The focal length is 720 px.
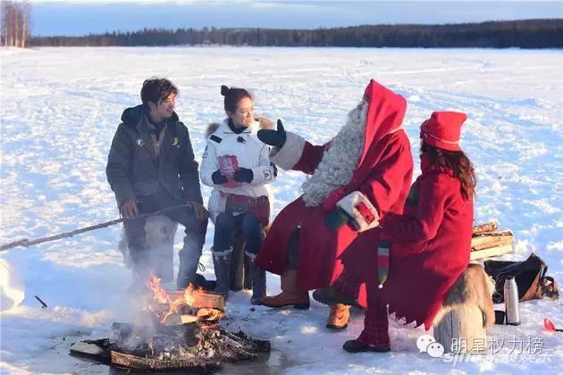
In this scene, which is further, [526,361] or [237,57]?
[237,57]

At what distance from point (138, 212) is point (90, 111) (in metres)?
11.5

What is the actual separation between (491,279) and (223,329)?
181 cm

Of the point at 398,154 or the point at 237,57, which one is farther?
the point at 237,57

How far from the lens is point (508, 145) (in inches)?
457

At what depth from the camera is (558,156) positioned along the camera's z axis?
10.7 metres

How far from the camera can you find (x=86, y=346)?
14.3 feet

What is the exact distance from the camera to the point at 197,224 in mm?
5441

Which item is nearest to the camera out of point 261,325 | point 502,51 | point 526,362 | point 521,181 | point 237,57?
point 526,362

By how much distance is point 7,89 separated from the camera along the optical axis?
20.6 metres

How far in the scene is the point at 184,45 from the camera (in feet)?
200

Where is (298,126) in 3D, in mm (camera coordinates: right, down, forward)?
(309, -1143, 13453)

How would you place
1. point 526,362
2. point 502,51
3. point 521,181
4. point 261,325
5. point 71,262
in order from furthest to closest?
point 502,51
point 521,181
point 71,262
point 261,325
point 526,362

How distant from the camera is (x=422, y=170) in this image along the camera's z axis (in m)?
4.41

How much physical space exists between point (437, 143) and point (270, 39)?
6642 cm

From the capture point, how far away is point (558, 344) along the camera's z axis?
4.43 meters

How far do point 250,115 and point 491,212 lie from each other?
3.38 meters

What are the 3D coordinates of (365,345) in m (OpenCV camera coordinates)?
(0.52, 0.97, 4.41)

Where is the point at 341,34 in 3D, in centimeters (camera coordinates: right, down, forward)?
(626, -1591, 7481)

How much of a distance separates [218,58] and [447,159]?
3342 centimetres

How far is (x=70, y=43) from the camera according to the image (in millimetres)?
75375

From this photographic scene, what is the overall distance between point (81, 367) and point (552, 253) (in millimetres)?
4105
